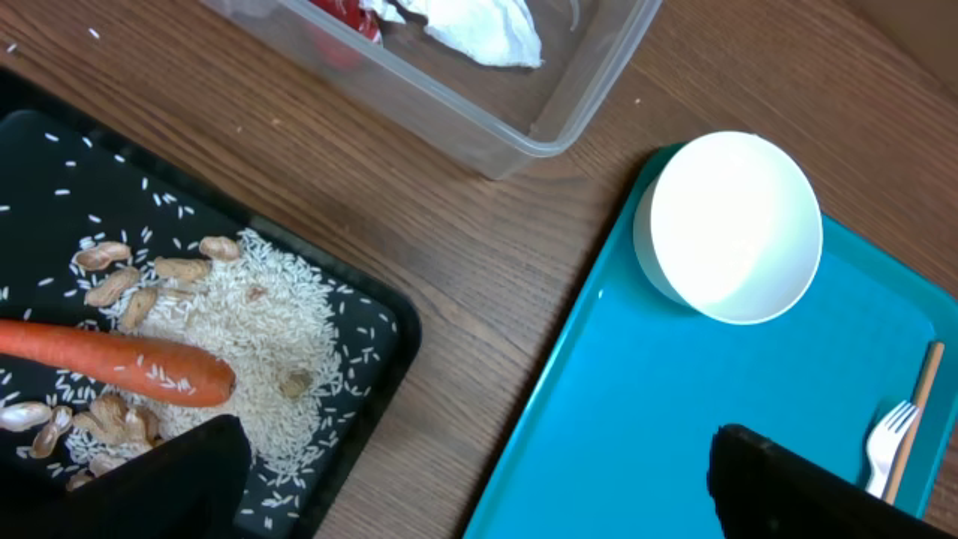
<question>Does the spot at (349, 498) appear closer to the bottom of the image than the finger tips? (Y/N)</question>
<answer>Y.</answer>
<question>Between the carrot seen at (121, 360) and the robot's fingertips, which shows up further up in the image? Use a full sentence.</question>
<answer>The carrot seen at (121, 360) is further up in the image.</answer>
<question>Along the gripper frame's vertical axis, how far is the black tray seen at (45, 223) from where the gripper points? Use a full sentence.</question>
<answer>The gripper's vertical error to the black tray seen at (45, 223), expressed in its own frame, is 21 millimetres down.</answer>
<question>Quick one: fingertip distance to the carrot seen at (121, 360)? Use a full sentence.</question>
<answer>The Euclidean distance from the gripper fingertips to the carrot seen at (121, 360) is 243 millimetres.</answer>
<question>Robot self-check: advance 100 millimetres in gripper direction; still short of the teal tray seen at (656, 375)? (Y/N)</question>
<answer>Y</answer>
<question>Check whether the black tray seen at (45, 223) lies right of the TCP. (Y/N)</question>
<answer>N</answer>
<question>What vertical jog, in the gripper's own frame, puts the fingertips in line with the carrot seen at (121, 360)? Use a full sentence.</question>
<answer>The gripper's vertical error to the carrot seen at (121, 360), expressed in its own frame, is 80 millimetres down.</answer>
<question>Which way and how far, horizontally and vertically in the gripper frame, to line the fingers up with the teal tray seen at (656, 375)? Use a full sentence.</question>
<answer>To line the gripper up with the teal tray seen at (656, 375) in its own frame, it should move 121 millimetres right and 138 millimetres down.</answer>
